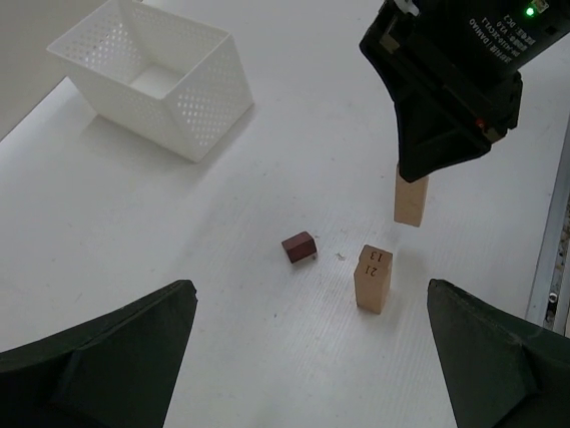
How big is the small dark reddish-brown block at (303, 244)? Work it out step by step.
True size ≈ 3.0 cm
Edges: (286, 252), (314, 240)
Apparent size = √((314 - 286)² + (252 - 240)²) = 30 px
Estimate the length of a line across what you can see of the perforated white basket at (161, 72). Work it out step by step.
True size ≈ 22.9 cm
Edges: (72, 29), (243, 112)
Apparent size = √((243 - 72)² + (112 - 29)²) = 190 px
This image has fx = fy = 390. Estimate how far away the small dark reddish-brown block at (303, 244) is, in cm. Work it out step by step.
Distance = focal length · true size / apparent size = 390 · 3.0 / 30 = 39.0 cm
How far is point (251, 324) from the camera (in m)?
0.378
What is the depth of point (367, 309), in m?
0.371
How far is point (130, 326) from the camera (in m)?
0.104
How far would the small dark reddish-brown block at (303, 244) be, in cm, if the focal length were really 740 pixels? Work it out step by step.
Distance = focal length · true size / apparent size = 740 · 3.0 / 30 = 74.0 cm
